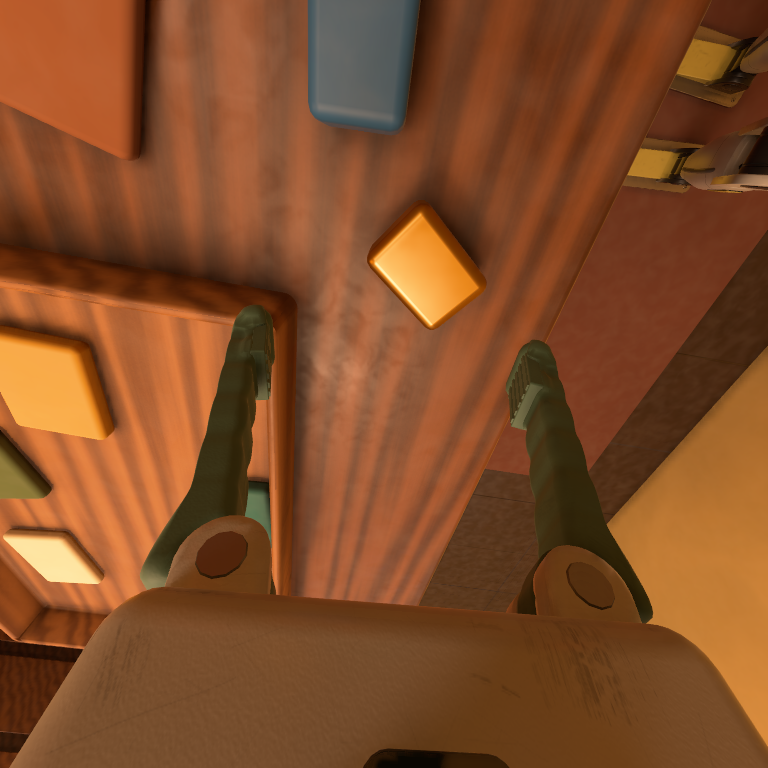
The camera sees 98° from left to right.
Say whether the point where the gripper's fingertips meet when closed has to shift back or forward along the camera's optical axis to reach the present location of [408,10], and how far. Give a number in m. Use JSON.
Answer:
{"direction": "forward", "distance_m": 0.025}

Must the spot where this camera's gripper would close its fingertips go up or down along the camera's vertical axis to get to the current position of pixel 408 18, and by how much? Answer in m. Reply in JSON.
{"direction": "up", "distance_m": 0.206}

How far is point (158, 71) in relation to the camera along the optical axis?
0.258 m

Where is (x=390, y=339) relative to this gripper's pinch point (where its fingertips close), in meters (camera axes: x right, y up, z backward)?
(0.001, 0.032, -0.200)

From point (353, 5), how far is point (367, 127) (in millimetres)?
59

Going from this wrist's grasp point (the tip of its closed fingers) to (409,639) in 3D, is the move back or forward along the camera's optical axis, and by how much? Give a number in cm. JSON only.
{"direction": "back", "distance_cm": 12.6}

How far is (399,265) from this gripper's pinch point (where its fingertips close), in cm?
13.5

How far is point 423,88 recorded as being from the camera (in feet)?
0.844

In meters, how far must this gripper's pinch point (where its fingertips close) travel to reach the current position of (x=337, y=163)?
0.210

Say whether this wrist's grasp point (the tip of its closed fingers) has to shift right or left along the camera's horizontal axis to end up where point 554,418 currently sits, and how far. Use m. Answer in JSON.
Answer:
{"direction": "right", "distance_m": 0.058}

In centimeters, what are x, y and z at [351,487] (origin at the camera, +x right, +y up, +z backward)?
(-5.1, -16.2, -51.8)

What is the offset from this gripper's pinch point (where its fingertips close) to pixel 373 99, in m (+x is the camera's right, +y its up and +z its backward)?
(-0.013, 0.174, -0.048)

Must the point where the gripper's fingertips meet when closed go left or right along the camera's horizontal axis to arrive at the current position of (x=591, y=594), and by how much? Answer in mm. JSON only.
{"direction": "right", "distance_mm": 36}

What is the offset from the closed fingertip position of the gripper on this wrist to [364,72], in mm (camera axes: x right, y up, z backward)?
(-19, 185, -41)

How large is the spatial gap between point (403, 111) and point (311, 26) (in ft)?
0.236

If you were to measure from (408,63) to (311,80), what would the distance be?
0.213 ft

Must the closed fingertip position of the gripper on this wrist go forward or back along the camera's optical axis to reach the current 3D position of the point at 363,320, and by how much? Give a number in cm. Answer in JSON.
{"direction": "forward", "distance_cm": 18.9}

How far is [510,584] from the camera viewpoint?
212.4 cm

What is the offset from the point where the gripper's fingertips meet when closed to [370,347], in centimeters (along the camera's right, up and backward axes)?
(-2.2, 2.4, -20.7)

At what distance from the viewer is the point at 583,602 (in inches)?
2.62
